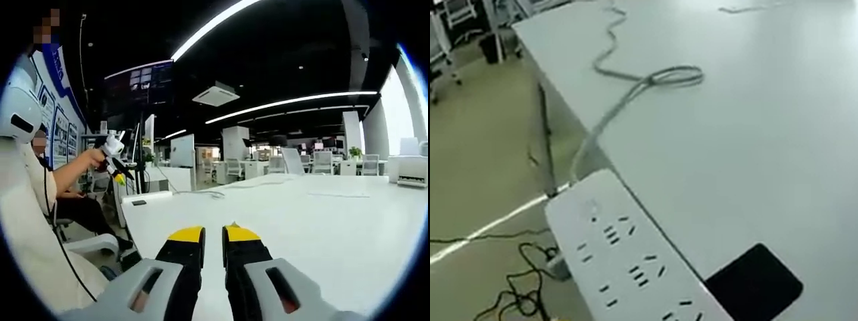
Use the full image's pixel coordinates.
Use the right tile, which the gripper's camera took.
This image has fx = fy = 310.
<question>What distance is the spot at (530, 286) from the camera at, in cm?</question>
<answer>103.0 centimetres.</answer>
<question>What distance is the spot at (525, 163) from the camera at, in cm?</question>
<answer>160.5 centimetres.</answer>
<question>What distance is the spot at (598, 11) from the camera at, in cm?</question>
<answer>82.2 centimetres.</answer>
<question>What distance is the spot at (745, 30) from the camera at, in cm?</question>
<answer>55.3 centimetres.</answer>
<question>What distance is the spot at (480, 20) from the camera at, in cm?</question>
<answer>420.1 centimetres.</answer>
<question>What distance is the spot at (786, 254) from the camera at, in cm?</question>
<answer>19.9 centimetres.</answer>
